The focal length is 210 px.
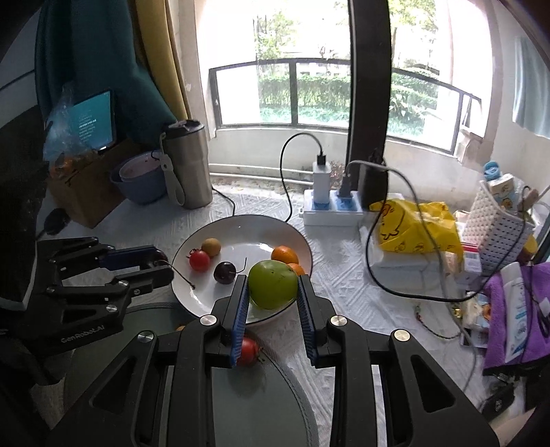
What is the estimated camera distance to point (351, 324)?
74mm

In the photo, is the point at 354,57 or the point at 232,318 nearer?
the point at 232,318

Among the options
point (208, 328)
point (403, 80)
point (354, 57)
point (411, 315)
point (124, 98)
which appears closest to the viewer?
point (208, 328)

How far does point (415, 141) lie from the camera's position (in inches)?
56.35

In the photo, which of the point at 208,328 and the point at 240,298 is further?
the point at 240,298

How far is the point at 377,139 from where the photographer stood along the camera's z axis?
12.83 inches

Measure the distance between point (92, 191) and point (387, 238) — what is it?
22.14 inches

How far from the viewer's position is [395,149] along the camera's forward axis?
141.6 centimetres

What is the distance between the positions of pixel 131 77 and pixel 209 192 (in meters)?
0.28

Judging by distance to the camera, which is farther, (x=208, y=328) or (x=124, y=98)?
(x=124, y=98)

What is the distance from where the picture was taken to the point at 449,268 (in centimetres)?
21.7

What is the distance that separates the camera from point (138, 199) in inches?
15.41

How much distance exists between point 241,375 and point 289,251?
15.0 cm

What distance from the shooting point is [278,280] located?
0.359 ft

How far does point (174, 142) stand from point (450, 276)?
1.548ft

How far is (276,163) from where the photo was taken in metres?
1.87

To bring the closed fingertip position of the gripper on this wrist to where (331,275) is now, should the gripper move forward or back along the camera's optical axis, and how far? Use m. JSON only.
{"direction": "forward", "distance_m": 0.126}

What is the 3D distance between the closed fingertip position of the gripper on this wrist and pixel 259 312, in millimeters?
104

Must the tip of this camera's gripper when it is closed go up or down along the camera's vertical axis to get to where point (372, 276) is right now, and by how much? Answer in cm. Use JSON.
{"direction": "down", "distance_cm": 2.4}

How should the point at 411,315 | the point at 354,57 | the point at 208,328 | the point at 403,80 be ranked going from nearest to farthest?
the point at 208,328, the point at 411,315, the point at 354,57, the point at 403,80

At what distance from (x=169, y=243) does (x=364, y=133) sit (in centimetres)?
38.9

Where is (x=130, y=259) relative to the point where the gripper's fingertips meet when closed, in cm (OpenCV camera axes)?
(-13.0, -0.5, 3.0)

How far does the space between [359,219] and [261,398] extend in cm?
27.8

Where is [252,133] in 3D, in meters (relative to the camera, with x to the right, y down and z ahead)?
(-0.173, -0.817, 1.763)

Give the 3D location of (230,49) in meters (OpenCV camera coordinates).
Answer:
(-0.366, -1.538, 1.355)

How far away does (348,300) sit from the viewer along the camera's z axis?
225 millimetres

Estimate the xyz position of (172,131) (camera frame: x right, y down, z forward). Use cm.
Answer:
(-16.4, -15.3, 29.5)
